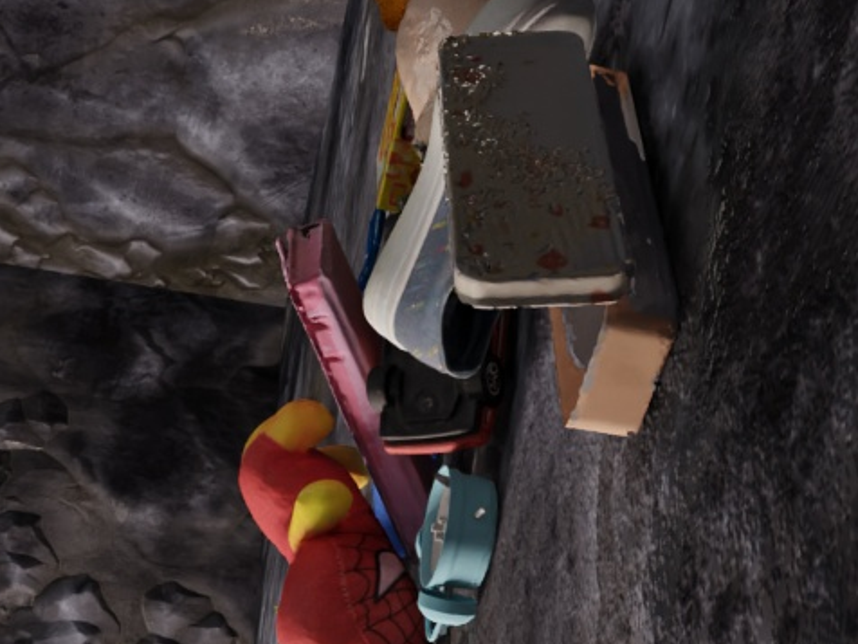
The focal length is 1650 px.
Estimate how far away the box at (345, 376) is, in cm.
110.6
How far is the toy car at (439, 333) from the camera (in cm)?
103.8
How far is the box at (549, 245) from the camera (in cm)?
75.6
